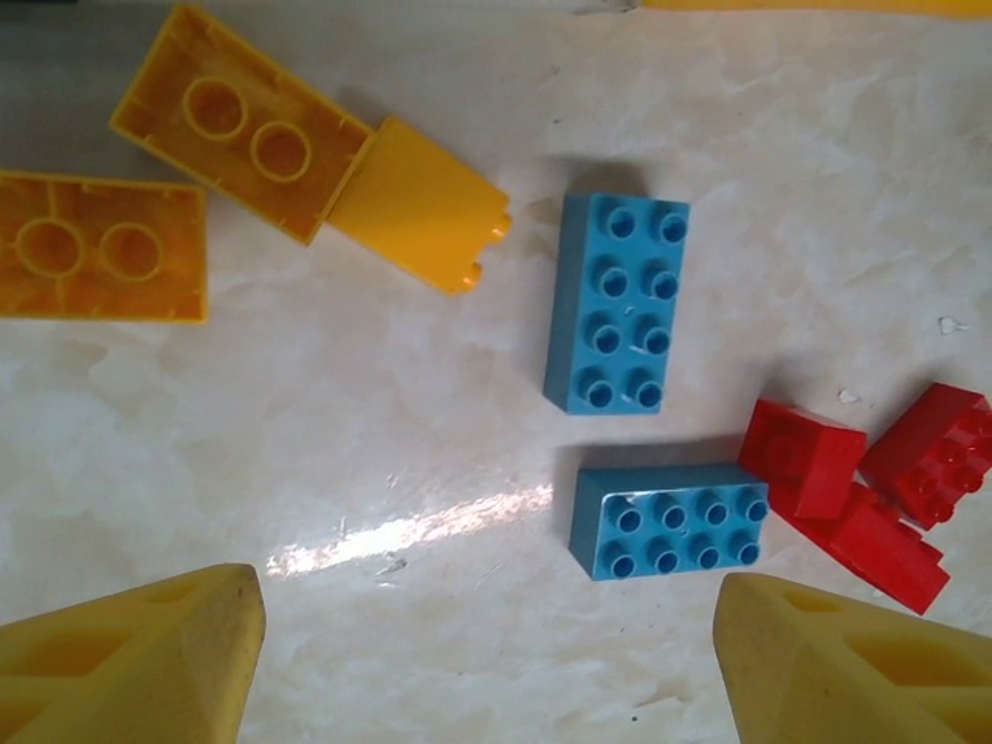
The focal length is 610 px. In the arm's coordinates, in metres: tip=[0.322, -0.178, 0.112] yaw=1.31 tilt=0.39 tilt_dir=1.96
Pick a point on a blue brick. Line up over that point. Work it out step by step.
Blue brick: at (622, 244)
Going straight down, the gripper lands at: (390, 421)
Gap right in the picture ≈ 0.063 m
Gap up in the picture ≈ 0.053 m
Picture right, in the arm's axes = (cos(yaw), sin(yaw)) = (cos(1.31), sin(1.31)) = (0.258, 0.966)
Picture up, in the arm's axes = (-sin(yaw), cos(yaw)) = (-0.966, 0.258)
Move = gap right × picture right + gap up × picture up = 0.063 × (0.258, 0.966) + 0.053 × (-0.966, 0.258) = (-0.035, 0.075) m
Goal = tip + move = (0.322, -0.178) + (-0.035, 0.075) = (0.287, -0.103) m
Distance to move = √((-0.035)² + 0.075²) = 0.083 m
Lined up already (within 0.02 m)? 0.083 ≥ 0.02, so no
